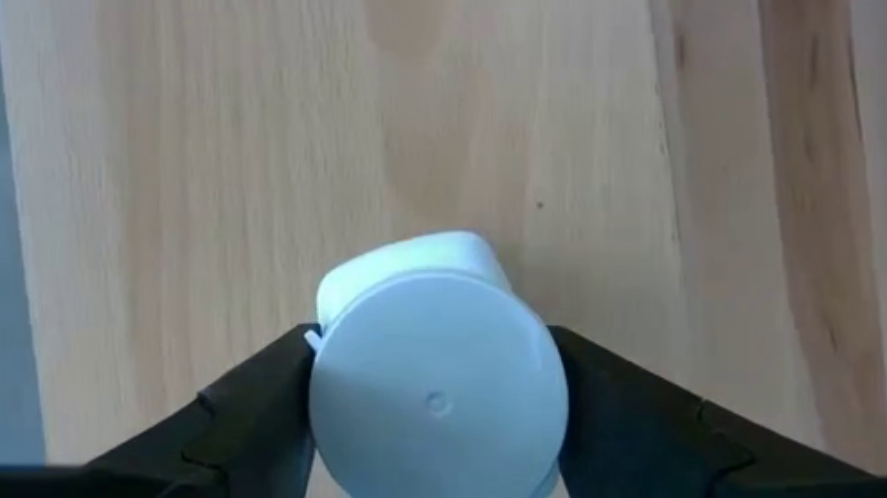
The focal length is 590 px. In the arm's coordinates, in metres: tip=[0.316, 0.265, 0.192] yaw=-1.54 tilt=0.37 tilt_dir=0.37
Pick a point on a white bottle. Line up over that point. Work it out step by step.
White bottle: at (434, 396)
Spot straight below the gripper: (440, 354)
Gap right in the image: about 0.000 m
Gap up in the image: about -0.003 m
Image right, in the arm's axes = (cos(yaw), sin(yaw)) = (cos(-1.54), sin(-1.54)) = (0.031, -1.000)
Image up, in the arm's axes = (-sin(yaw), cos(yaw)) = (1.000, 0.031)
Move = gap right * image right + gap up * image up = 0.000 * (0.031, -1.000) + (-0.003) * (1.000, 0.031) = (-0.003, 0.000) m
Target = tip + move = (0.316, 0.265) + (-0.003, 0.000) = (0.313, 0.265) m
Length of the move = sqrt((-0.003)^2 + 0.000^2) = 0.003 m
Lined up to begin with (within 0.02 m)? 0.003 < 0.02, so yes
